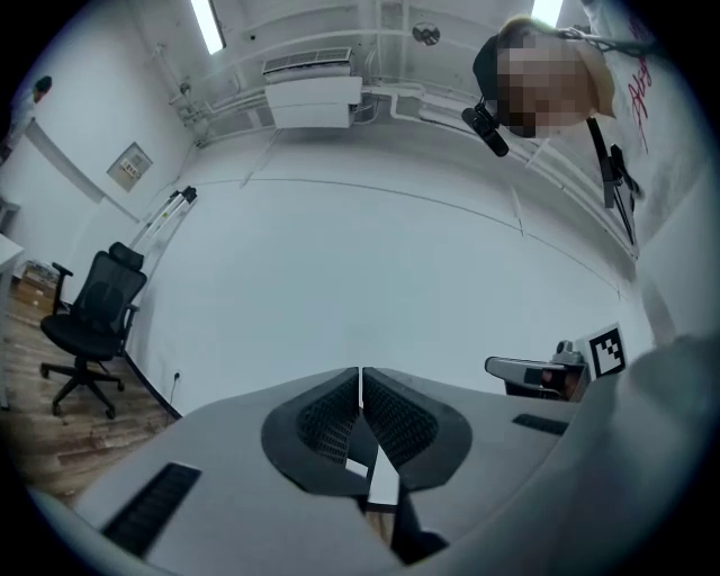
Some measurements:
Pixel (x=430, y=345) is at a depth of 88.5 centimeters.
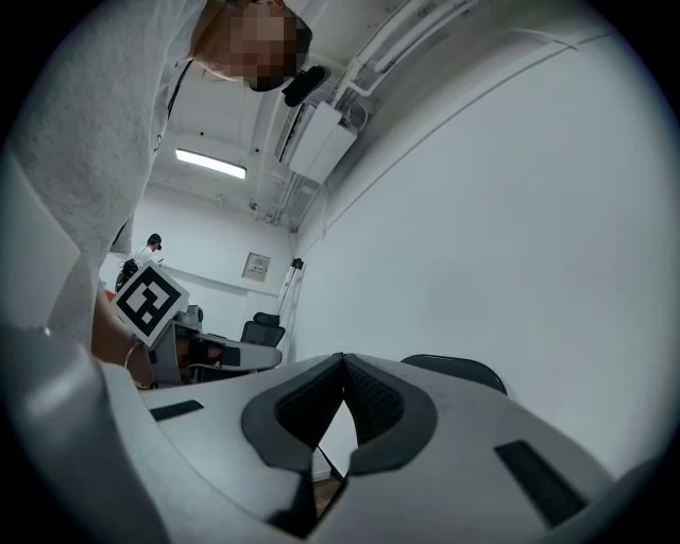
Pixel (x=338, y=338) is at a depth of 110.2 centimeters.
